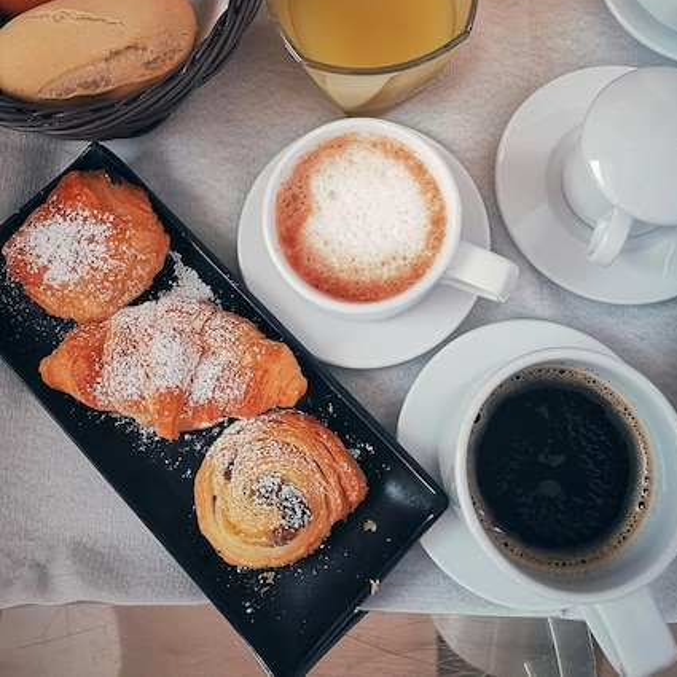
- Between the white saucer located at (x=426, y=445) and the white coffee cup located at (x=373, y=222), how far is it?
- 10.8 cm.
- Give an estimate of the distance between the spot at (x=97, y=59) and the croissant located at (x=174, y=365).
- 14.6 cm.
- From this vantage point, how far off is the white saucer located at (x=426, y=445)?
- 70.8 cm.
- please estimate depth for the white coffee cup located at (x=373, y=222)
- 70.9 cm.
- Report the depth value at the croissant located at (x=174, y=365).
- 69.4 cm.
